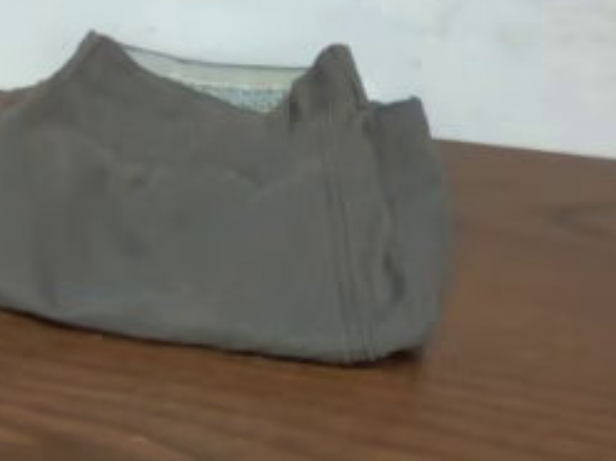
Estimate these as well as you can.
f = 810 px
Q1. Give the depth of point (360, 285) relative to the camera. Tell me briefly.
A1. Somewhere near 379 mm.

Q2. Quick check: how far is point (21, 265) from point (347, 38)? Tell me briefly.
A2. Looks like 298 mm.

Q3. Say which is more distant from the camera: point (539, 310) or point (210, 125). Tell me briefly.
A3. The more distant is point (210, 125).

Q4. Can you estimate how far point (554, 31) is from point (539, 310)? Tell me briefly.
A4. Best guess: 226 mm.

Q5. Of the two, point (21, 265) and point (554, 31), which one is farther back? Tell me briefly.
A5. Point (554, 31) sits farther back.

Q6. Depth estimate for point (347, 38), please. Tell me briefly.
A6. The depth is 575 mm.

